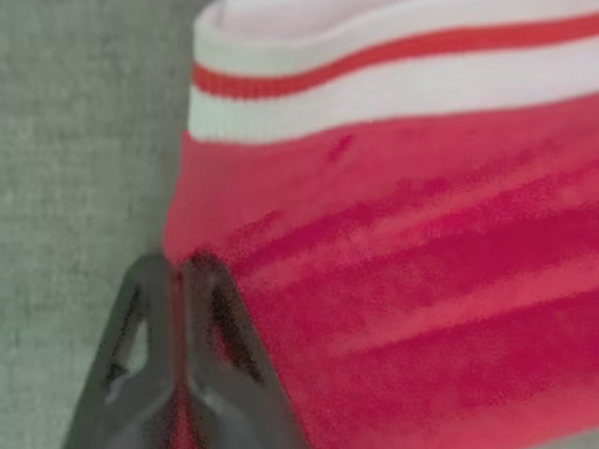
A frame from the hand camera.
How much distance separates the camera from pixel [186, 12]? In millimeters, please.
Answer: 111 mm
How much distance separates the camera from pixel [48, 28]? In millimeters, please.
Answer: 107 mm
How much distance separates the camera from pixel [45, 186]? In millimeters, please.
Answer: 116 mm
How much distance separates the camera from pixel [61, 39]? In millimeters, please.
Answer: 108 mm
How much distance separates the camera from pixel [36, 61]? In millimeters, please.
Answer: 108 mm
